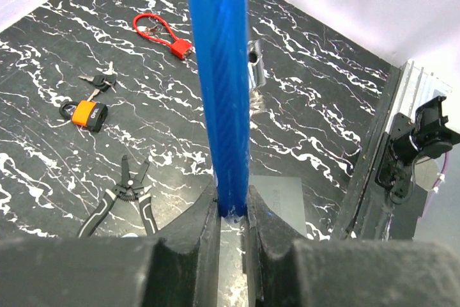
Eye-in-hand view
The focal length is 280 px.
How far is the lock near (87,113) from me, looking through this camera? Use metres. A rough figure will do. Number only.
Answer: 0.45
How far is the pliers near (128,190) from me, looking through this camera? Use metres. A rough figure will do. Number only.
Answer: 0.44
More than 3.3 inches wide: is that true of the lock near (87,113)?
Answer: no
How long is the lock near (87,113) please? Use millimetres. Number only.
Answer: 78
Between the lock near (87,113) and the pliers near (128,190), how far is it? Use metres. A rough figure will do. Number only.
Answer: 0.14
